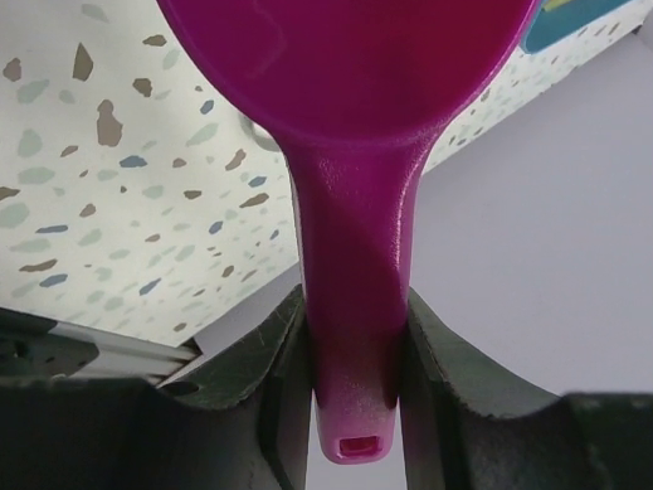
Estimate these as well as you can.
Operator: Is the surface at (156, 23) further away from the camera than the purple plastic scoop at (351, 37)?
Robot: Yes.
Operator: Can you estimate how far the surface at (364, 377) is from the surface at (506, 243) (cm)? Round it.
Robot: Just about 52 centimetres.
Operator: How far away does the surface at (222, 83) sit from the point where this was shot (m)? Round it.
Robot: Approximately 0.08 metres.
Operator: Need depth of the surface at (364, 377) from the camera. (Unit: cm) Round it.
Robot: About 12 centimetres from the camera.
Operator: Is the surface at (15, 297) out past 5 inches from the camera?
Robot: Yes.
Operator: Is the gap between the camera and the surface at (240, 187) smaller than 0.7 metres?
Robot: Yes.
